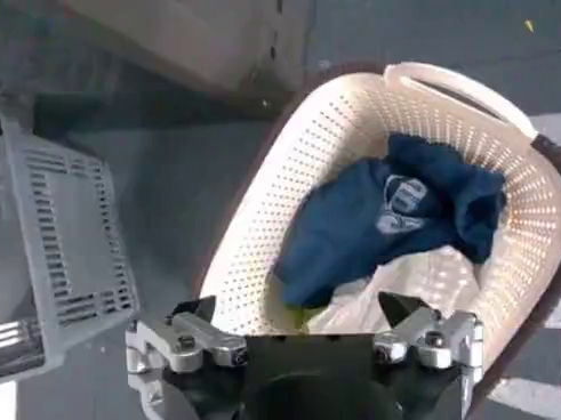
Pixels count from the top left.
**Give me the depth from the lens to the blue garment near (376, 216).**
0.42 m.

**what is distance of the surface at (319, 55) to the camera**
0.54 m.

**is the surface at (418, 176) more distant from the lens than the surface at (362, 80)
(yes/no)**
Yes.

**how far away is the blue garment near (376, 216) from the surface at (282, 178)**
0.12 m.

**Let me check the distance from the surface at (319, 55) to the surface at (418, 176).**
0.24 m.

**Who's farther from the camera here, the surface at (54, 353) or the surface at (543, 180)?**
The surface at (54, 353).

